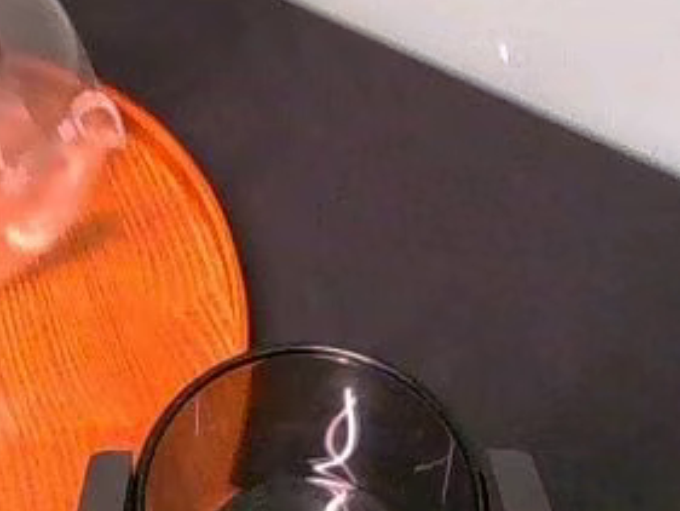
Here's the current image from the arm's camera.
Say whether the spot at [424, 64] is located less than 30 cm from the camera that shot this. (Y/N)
N
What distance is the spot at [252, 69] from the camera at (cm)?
About 41.6 cm.
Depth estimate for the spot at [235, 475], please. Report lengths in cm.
Somewhere near 20.9 cm.
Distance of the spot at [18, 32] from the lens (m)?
About 0.291 m from the camera.
